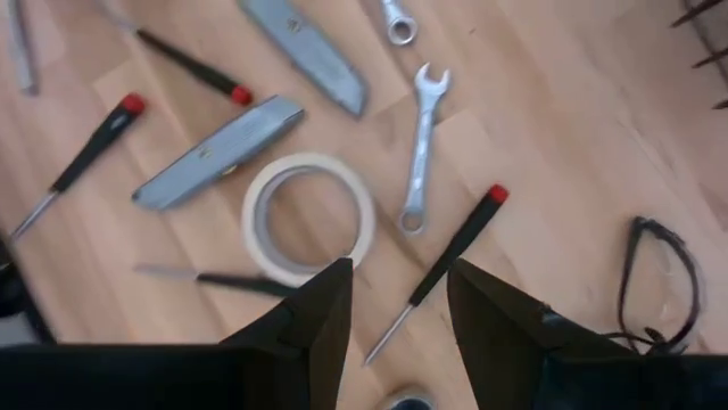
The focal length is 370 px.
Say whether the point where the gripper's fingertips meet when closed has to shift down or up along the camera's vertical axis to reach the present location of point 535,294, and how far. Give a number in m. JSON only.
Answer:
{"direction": "down", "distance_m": 0.046}

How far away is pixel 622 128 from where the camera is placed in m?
0.262

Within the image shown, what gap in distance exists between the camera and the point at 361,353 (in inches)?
11.18

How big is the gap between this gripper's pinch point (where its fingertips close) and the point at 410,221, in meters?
0.172

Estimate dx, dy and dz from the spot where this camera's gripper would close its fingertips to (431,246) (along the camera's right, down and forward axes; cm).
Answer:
(3.9, 1.1, 16.8)

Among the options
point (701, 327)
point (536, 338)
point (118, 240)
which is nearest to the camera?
point (536, 338)

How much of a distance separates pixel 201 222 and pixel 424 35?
0.228 meters

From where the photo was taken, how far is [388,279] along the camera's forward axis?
0.923 ft

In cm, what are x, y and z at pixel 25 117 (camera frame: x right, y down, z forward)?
(-29.2, -7.6, 31.2)

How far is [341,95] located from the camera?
10.64 inches

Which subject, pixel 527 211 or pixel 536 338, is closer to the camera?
pixel 536 338

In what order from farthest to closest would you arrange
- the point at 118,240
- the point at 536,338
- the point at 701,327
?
1. the point at 118,240
2. the point at 701,327
3. the point at 536,338

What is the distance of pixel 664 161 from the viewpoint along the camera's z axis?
0.259 meters

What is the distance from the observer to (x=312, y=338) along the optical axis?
5.9cm

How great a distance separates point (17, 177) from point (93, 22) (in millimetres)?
148

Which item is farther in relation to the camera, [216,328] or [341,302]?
[216,328]

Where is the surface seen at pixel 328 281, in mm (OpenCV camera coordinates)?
(-9, 17, 84)

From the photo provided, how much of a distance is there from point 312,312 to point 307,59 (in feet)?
0.788

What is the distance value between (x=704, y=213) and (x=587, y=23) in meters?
0.158

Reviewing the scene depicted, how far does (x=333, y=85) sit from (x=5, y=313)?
343mm

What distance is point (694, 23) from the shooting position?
253 mm

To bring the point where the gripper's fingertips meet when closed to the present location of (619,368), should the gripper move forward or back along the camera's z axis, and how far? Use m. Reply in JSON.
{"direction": "back", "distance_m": 0.065}

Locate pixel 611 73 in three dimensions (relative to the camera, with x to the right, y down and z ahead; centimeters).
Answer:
(17.7, -9.6, 26.2)

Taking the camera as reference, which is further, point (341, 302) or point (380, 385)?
point (380, 385)

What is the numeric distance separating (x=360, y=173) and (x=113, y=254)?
0.219 m

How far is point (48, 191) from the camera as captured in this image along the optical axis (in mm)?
311

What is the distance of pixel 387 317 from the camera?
28.2 centimetres
